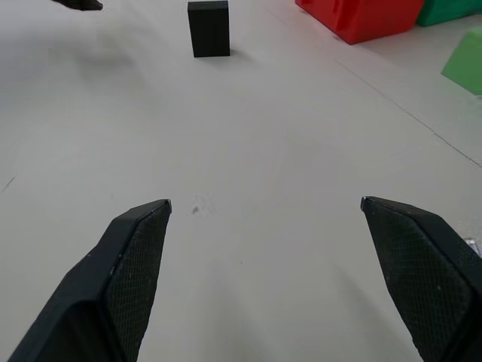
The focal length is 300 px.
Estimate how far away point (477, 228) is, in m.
0.20
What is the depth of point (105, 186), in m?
0.23
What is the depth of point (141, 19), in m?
0.40
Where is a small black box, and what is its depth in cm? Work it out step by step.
Position in the image: (208, 15)
Edges: (190, 29), (228, 28)
Size in the image = √((228 - 190)² + (29 - 28)²) = 38 px
Physical size ≈ 4.1 cm
Depth = focal length × physical size / size in the image = 300 × 4.1 / 38 = 32.4 cm
